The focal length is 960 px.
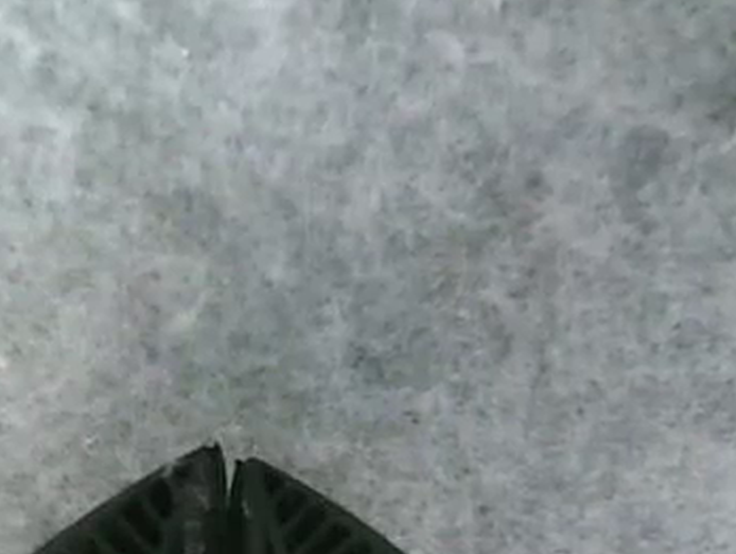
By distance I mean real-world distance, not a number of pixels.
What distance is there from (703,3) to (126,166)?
6.9 centimetres

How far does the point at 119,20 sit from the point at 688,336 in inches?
3.19

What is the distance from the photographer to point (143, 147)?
0.111 m

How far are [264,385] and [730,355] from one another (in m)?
0.061

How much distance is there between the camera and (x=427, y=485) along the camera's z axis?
130mm

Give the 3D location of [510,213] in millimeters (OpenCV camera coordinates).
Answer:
(17, -8, 120)

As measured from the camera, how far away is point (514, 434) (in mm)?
130

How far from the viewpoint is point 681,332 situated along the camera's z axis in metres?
0.129

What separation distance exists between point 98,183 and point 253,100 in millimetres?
21

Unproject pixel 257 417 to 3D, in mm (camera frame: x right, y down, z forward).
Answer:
(-14, 18, 123)

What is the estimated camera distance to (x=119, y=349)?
0.385 ft

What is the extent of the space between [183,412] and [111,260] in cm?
2.2

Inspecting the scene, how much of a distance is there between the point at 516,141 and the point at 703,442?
5.0 cm

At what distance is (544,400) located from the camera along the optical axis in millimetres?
129

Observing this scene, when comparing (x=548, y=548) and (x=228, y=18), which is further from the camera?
(x=548, y=548)

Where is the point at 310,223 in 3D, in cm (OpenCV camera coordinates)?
(-0.7, -0.6, 11.7)

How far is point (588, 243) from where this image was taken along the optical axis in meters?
0.123

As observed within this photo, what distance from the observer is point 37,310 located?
0.375 feet

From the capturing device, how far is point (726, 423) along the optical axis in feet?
0.440
